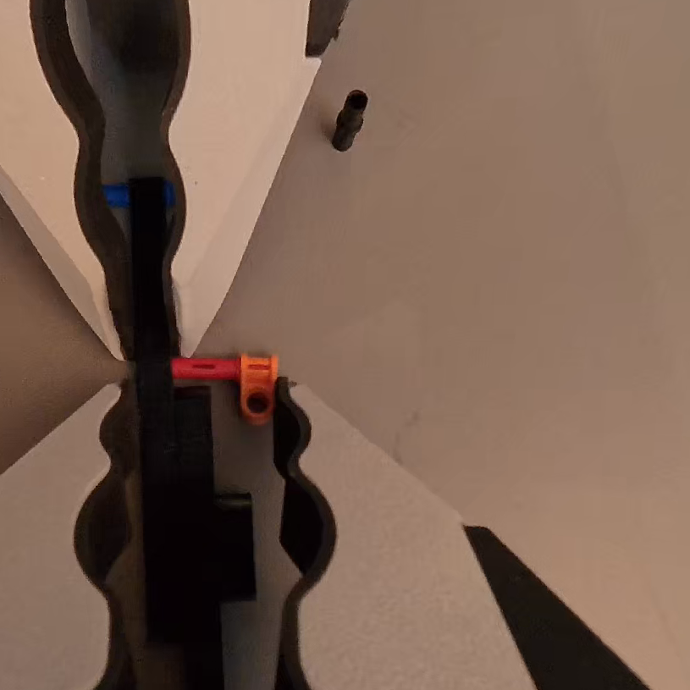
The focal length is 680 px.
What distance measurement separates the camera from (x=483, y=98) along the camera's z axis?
186mm

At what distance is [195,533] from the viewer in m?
0.142

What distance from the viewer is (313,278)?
6.58 inches

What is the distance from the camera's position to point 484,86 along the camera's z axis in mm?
187

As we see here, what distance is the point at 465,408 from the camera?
6.56 inches

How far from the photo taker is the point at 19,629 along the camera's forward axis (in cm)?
6.7

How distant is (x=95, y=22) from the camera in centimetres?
17.1

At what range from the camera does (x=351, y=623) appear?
7.7 cm
